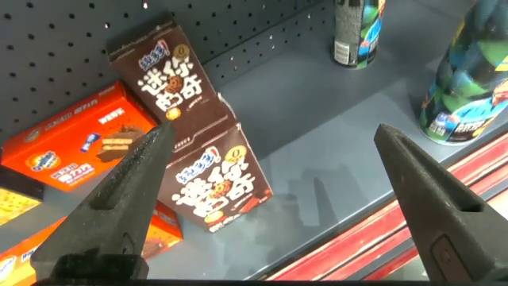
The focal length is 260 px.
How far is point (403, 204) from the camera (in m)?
0.10
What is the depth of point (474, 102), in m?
0.25
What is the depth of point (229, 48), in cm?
41.1
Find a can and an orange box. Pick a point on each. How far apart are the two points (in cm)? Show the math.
Can: at (359, 13), depth ≈ 32.3 cm
Orange box: at (75, 146), depth ≈ 35.5 cm
Difference across the image ≈ 41.0 cm
Depth difference = 35.5 - 32.3 = 3.2 cm
Distance = √(difference across the image² + depth difference²) = √(41.0² + 3.2²) = 41.1 cm
